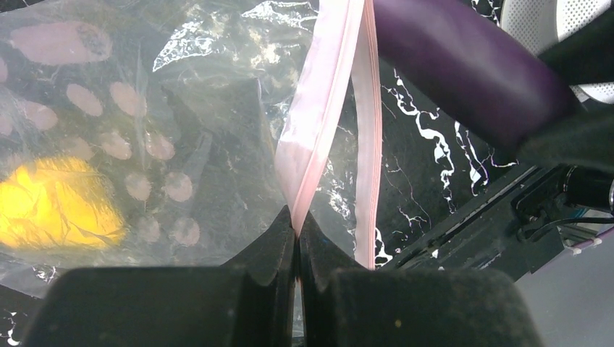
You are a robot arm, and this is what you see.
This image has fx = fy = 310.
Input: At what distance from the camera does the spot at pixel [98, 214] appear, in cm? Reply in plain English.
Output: The camera sees the spot at pixel [98, 214] at a depth of 30.1 cm.
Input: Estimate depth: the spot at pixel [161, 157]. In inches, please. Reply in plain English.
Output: Along the camera's viewing axis, the spot at pixel [161, 157] is 12.3 in out.
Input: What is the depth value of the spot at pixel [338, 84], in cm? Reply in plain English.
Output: From where the picture was taken, the spot at pixel [338, 84] is about 11.1 cm away.
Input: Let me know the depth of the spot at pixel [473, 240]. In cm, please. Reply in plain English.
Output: Seen from the camera, the spot at pixel [473, 240] lies at a depth of 40.5 cm.
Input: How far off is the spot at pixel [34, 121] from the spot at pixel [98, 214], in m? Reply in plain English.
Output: distance from the spot at pixel [98, 214] to the spot at pixel [34, 121] is roughly 0.099 m
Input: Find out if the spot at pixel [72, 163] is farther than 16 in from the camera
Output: no
